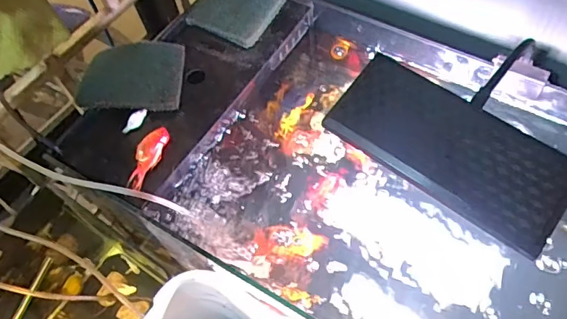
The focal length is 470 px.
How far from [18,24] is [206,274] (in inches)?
11.22

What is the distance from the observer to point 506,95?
18.64 inches

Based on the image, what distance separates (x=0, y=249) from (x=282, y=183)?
0.971ft

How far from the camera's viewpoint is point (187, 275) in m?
0.416

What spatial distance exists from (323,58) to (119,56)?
9.33 inches

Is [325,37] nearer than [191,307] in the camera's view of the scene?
No

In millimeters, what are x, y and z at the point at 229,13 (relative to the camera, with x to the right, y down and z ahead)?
(-61, -164, 527)

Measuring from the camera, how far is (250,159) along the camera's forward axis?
473 mm

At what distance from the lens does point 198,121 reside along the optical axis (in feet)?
1.568

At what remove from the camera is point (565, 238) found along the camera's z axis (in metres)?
0.529

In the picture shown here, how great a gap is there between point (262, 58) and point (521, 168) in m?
0.287

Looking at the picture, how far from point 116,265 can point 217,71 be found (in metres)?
0.290

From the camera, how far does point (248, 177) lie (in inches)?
18.29

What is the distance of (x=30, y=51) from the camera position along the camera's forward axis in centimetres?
45.4

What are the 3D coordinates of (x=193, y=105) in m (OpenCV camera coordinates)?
(-0.091, -0.056, 0.483)

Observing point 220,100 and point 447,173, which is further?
point 220,100

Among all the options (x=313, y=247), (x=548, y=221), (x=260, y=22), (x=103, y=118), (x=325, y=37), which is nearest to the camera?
(x=548, y=221)

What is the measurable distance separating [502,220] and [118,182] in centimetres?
33.6

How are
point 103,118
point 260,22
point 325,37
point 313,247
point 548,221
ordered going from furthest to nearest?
point 325,37 → point 260,22 → point 103,118 → point 313,247 → point 548,221

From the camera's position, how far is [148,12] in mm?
880

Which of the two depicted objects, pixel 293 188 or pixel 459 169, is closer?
pixel 459 169

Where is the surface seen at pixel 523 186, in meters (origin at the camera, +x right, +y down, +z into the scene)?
(0.168, 0.019, 0.324)

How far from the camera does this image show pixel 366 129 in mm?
357
